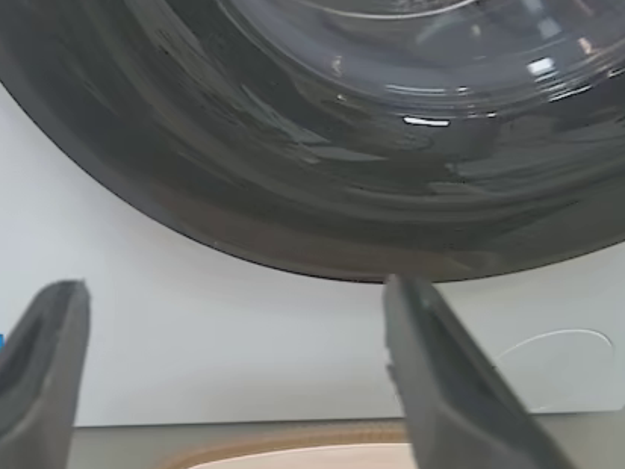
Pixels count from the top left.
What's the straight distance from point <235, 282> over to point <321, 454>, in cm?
11.4 centimetres
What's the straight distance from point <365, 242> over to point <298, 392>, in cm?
18.5 centimetres
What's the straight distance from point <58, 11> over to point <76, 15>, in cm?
0.8 centimetres
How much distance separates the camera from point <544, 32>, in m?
0.392 metres
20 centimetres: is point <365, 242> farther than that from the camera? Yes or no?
yes
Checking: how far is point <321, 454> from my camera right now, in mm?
447 millimetres
